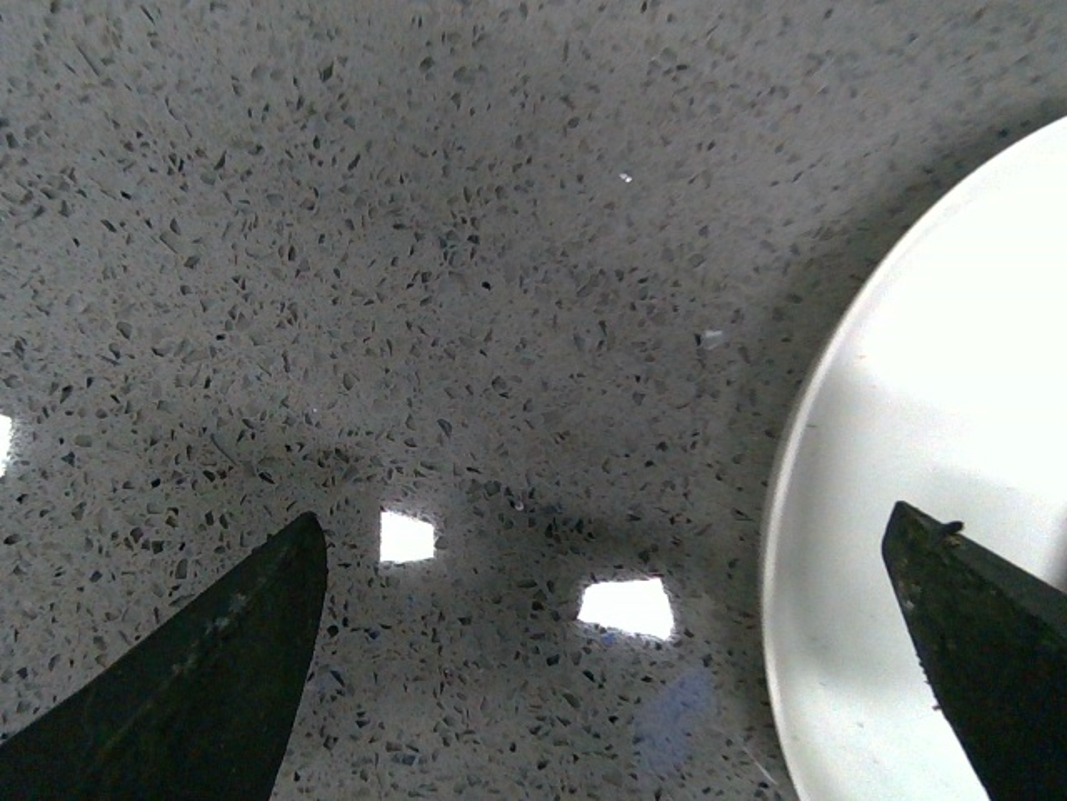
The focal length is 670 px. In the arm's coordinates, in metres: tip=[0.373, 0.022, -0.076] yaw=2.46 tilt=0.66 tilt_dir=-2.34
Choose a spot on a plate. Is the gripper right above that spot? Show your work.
Plate: pixel (931, 408)
Going straight down, the gripper lands at: (575, 525)
Offset right in the image ~ 0.069 m
Offset up in the image ~ 0.024 m
Image right, in the arm's axes = (cos(yaw), sin(yaw)) = (cos(2.46), sin(2.46)) = (-0.777, 0.630)
Image up, in the arm's axes = (-sin(yaw), cos(yaw)) = (-0.630, -0.777)
Move = offset right * image right + offset up * image up = 0.069 * (-0.777, 0.630) + 0.024 * (-0.630, -0.777) = (-0.069, 0.025) m
Target = tip + move = (0.373, 0.022) + (-0.069, 0.025) = (0.304, 0.047) m
Length of the move = sqrt((-0.069)**2 + 0.025**2) = 0.073 m
Lined up (within 0.02 m)? 0.073 >= 0.02, so no
